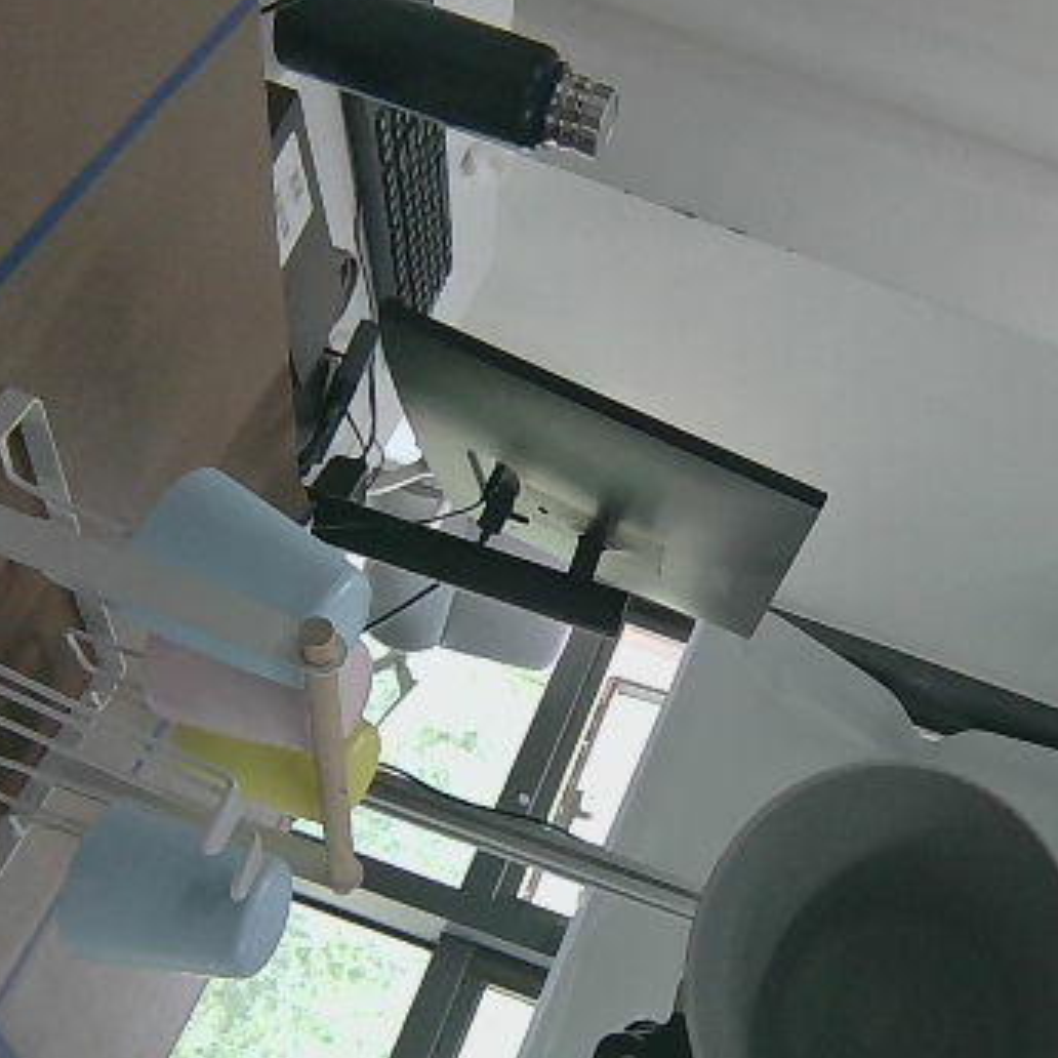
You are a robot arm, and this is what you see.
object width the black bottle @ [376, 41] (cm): 6.4
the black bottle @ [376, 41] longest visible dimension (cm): 22.7
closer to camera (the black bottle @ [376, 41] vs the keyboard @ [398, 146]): black bottle
